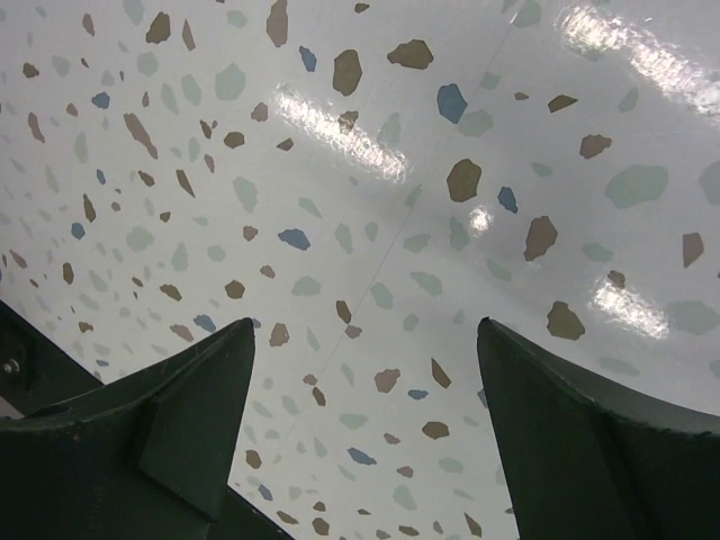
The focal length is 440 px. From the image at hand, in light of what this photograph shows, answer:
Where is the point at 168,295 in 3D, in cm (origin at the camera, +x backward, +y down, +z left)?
(-30.1, 1.3, 13.7)

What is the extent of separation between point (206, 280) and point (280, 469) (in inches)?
5.86

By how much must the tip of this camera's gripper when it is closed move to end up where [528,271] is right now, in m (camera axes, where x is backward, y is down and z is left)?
(-0.047, -0.020, -0.072)

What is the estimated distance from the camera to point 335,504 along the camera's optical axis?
31.0cm

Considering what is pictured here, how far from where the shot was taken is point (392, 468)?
0.274 metres

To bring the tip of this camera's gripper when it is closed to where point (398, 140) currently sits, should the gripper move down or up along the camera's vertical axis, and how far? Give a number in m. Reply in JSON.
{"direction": "up", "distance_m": 0.079}

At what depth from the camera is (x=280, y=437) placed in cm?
30.7

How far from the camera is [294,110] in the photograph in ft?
0.700

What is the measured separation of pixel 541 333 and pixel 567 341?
12 mm

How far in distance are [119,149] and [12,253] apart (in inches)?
7.11

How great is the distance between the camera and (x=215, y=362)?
11.1cm

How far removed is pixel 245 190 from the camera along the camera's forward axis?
242 mm

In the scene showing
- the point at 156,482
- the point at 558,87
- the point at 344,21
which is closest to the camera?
the point at 156,482

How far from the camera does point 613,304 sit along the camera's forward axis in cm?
18.6

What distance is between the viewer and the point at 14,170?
321mm

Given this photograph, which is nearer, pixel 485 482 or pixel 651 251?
pixel 651 251

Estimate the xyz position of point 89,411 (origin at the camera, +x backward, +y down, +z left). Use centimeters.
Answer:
(-7.3, 2.2, 4.7)

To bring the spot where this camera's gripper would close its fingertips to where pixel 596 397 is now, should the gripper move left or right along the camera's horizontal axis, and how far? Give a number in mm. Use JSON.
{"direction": "right", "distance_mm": 44}

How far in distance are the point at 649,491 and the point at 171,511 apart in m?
0.084

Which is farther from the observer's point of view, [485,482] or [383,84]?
[485,482]

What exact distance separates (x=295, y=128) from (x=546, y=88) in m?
0.115

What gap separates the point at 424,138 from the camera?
7.60 inches

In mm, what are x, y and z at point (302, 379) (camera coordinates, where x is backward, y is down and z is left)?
(-278, 64, 42)

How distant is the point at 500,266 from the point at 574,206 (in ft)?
0.131

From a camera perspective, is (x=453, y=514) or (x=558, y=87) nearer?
(x=558, y=87)

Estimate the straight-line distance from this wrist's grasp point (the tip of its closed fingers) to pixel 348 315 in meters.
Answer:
0.096

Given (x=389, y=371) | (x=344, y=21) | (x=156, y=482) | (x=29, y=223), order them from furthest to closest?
(x=29, y=223), (x=389, y=371), (x=344, y=21), (x=156, y=482)
